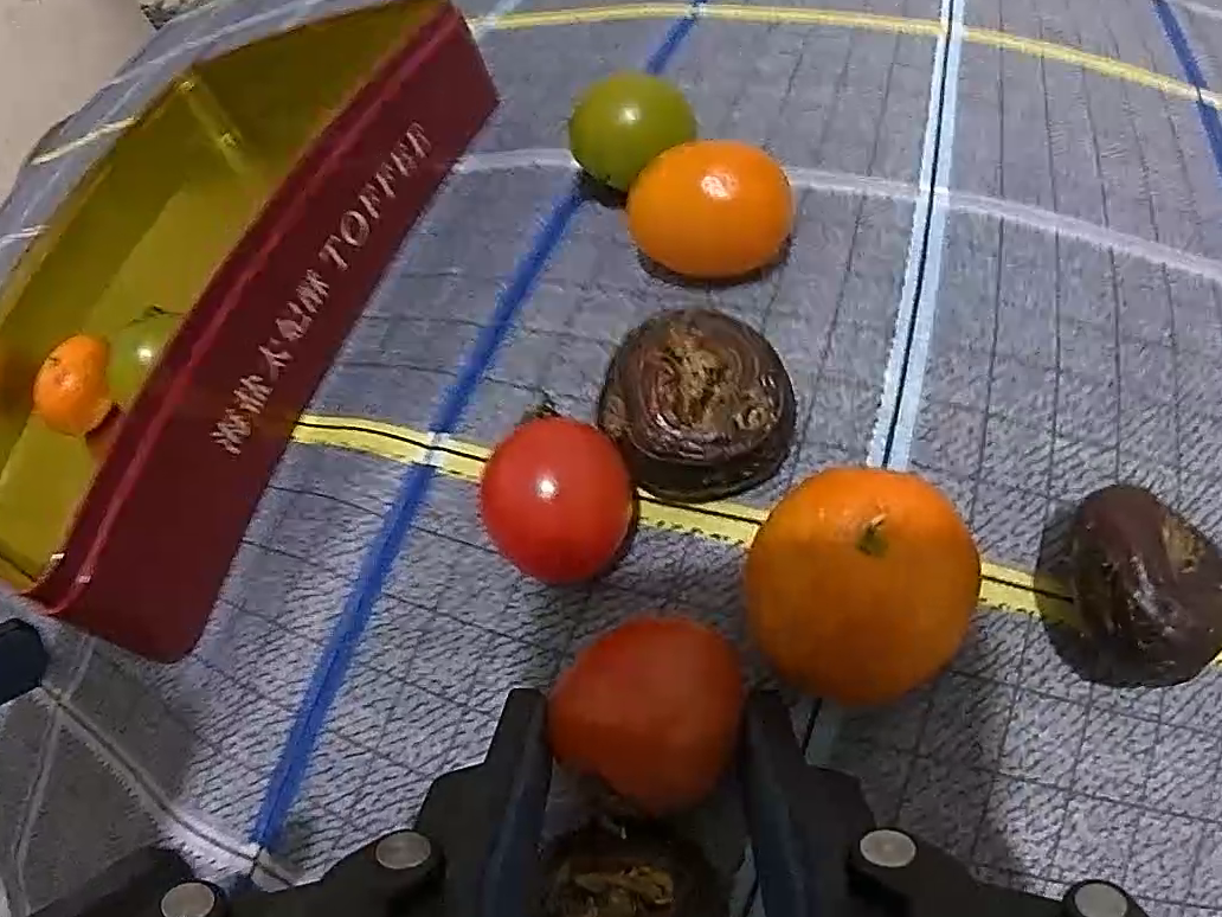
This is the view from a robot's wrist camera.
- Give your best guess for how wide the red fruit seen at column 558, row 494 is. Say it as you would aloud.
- Three centimetres
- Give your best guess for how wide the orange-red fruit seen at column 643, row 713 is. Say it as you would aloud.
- Three centimetres
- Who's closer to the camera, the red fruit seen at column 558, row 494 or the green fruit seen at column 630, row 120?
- The red fruit
